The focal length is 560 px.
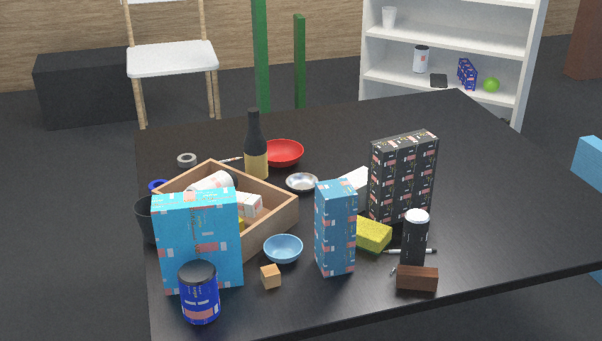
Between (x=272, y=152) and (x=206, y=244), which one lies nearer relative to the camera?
(x=206, y=244)

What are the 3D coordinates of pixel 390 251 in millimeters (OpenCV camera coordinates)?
(203, 183, 1262)

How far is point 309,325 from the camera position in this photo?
108.4 centimetres

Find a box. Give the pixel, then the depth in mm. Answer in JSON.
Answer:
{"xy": [335, 226], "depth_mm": 1135}

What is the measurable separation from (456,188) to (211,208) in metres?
0.726

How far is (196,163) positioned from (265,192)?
0.318m

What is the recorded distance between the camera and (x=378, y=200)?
4.292ft

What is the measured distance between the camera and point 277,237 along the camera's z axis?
128.0 cm

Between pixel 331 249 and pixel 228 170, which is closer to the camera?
pixel 331 249

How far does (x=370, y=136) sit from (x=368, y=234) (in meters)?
0.558

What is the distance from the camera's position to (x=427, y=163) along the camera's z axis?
4.303 ft

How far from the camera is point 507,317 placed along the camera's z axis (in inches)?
75.08

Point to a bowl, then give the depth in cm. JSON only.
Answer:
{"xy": [283, 153], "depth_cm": 165.5}

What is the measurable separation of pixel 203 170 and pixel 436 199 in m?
0.615

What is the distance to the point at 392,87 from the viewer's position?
2.896m

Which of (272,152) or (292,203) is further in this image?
(272,152)

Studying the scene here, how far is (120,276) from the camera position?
210.0 centimetres

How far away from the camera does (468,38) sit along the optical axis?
244.3cm

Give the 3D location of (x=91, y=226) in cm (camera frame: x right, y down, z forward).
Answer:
(-89.0, 23.6, 237.2)
